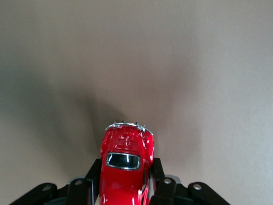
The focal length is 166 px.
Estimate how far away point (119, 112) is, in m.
0.160
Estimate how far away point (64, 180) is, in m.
0.188
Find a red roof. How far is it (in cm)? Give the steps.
Location: (120, 184)
Opposite edges: (101, 183), (142, 183)
Apparent size = 142 - 101 = 41 px
Actual size: about 3.0 cm
Distance = focal length * actual size / apparent size = 166 * 3.0 / 41 = 12.1 cm
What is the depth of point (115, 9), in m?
0.137
